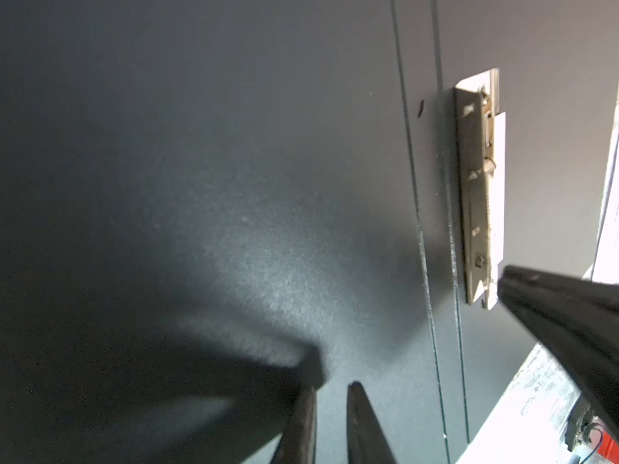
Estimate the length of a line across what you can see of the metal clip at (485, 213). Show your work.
Physical size ~ 10.6 cm
Opposite edges: (478, 74), (491, 307)
Apparent size = sqrt((491 - 478)**2 + (307 - 74)**2) = 233 px
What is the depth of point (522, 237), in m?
0.174
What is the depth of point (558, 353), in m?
0.122
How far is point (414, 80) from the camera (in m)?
0.096
